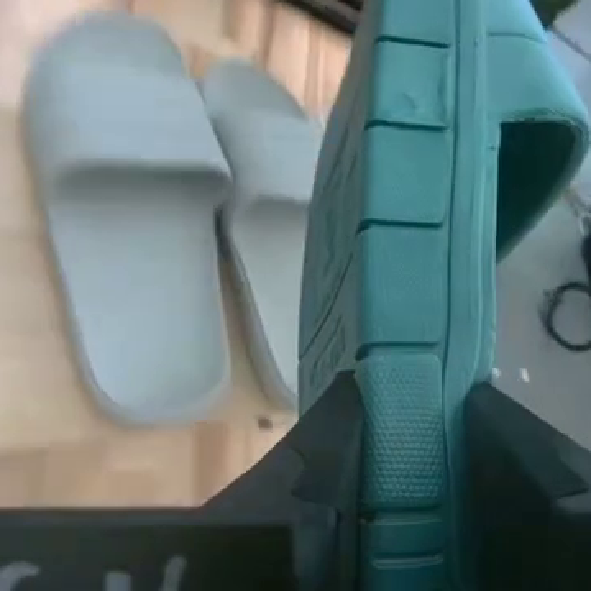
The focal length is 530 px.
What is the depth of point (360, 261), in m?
0.102
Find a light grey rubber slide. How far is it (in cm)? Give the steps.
Position in the image: (122, 145)
Edges: (51, 240), (223, 197)
Size in the image = √((223 - 51)² + (240 - 197)²) = 177 px
Physical size ≈ 9.5 cm
Depth = focal length × physical size / size in the image = 530 × 9.5 / 177 = 28.4 cm
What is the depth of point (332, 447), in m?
0.072
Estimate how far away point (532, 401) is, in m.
2.069
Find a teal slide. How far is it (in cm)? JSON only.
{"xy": [457, 137], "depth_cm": 11.3}
